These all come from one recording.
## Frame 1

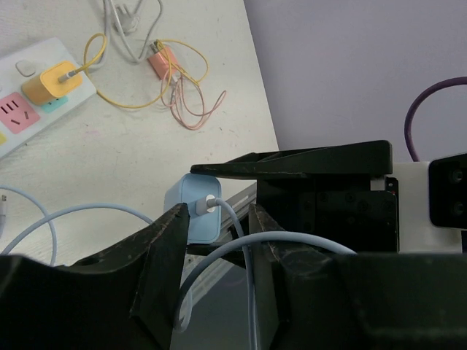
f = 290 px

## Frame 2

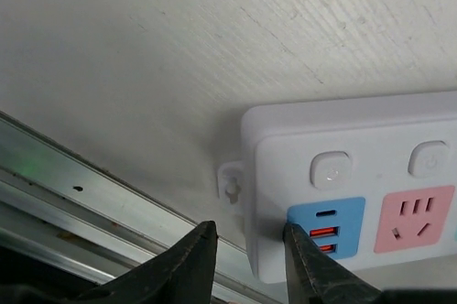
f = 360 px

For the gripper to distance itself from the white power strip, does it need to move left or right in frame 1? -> right
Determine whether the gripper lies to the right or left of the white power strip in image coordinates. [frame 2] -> left
